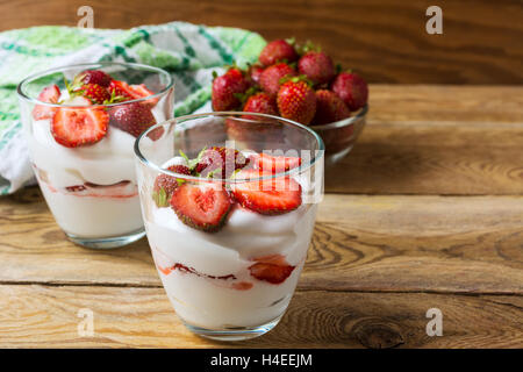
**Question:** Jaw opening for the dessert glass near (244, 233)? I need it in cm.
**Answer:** Approximately 7.9 centimeters.

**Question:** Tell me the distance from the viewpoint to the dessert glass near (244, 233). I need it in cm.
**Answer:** Approximately 43.8 centimeters.

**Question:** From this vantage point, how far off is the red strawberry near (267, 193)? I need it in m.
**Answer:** Approximately 0.436 meters.

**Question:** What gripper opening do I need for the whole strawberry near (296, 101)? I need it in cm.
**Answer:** Approximately 2.5 centimeters.

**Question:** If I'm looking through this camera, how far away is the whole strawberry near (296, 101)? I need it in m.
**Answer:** Approximately 0.592 meters.

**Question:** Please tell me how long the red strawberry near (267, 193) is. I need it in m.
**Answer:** Approximately 0.030 meters.

